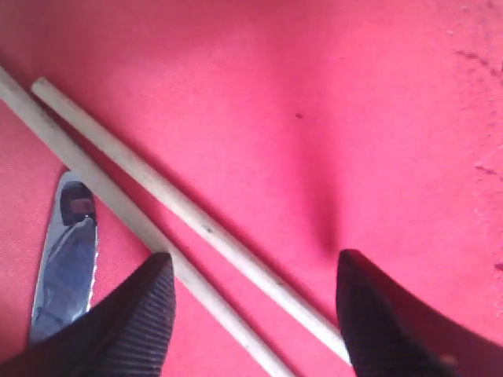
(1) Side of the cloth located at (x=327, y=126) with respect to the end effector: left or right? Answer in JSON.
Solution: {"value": "right"}
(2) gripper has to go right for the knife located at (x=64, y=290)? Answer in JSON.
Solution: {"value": false}
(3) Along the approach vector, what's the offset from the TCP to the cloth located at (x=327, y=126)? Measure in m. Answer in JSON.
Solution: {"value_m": 0.010}
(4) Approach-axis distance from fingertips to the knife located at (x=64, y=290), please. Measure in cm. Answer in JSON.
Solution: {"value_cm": 0.7}
